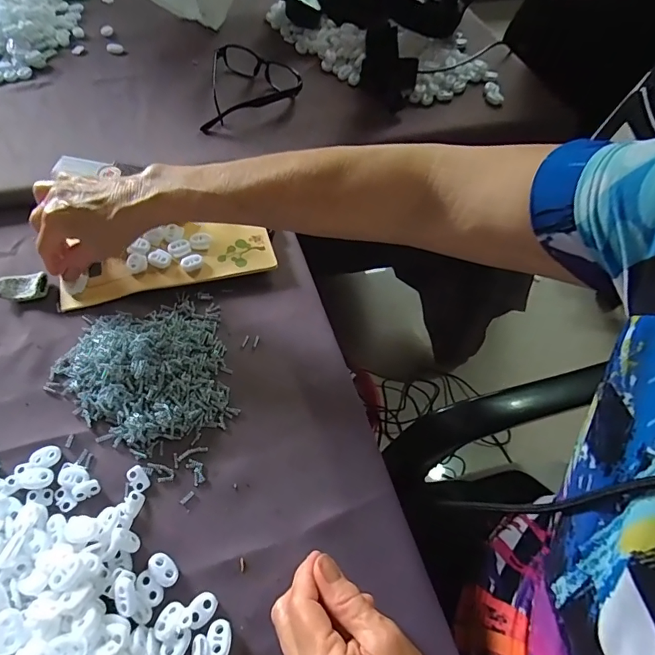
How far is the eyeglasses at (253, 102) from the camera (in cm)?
55.3
